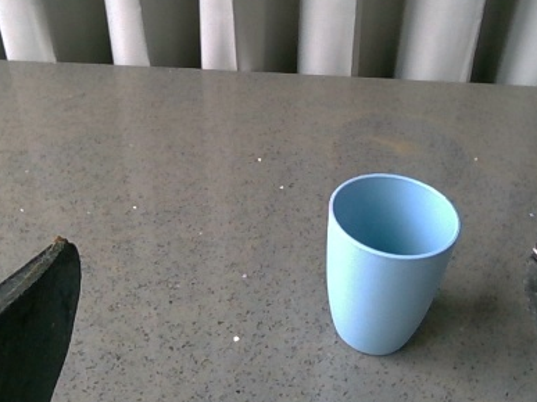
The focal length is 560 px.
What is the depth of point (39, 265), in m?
0.088
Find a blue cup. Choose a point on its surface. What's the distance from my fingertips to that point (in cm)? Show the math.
Where the fingertips would meet: at (294, 258), depth: about 10.2 cm
Blue cup: at (393, 228), depth: about 37.8 cm
Ahead = object depth - fingertip depth = 37.8 - 10.2 = 27.6 cm
Right of the fingertips: about 9.2 cm
Down from the fingertips: about 3.7 cm
Total distance = sqrt(ahead^2 + right^2 + down^2) = sqrt(27.6^2 + 9.2^2 + 3.7^2) = 29.3 cm
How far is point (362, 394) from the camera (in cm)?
34.6
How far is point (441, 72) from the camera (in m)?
0.718
